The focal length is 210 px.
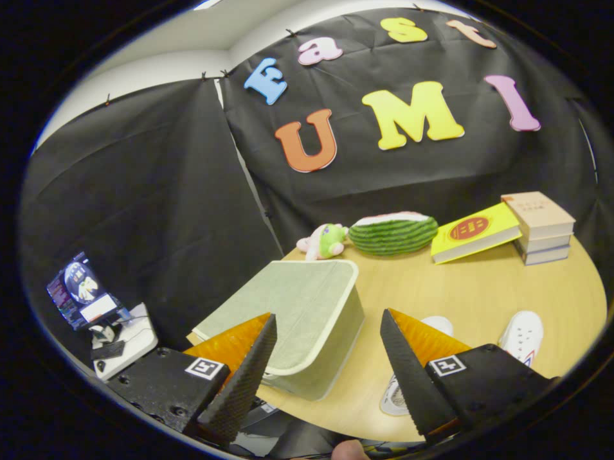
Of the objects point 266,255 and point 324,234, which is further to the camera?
point 266,255

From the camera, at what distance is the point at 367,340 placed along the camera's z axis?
0.363 meters

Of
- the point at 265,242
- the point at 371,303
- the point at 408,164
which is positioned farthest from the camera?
the point at 265,242

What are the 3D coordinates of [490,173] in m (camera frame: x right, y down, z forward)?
(0.678, -0.253, 0.511)

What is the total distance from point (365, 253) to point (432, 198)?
368 mm

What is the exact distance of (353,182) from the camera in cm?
86.2

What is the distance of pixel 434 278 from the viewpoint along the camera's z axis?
0.466 m

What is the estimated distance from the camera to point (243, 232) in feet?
3.947

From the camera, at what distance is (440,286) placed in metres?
0.425

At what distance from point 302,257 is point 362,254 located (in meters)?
0.297

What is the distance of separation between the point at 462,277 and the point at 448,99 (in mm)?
718

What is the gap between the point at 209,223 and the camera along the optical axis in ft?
3.569

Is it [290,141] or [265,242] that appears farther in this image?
[265,242]

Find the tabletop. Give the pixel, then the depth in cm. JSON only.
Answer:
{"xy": [463, 288], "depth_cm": 37.8}

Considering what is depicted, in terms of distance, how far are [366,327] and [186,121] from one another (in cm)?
139.2

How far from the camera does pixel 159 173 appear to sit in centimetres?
88.1

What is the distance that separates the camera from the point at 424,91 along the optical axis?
50.7 centimetres

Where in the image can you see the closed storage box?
(302,320)

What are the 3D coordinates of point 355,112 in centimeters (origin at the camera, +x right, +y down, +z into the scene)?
(18.5, -55.9, 70.9)
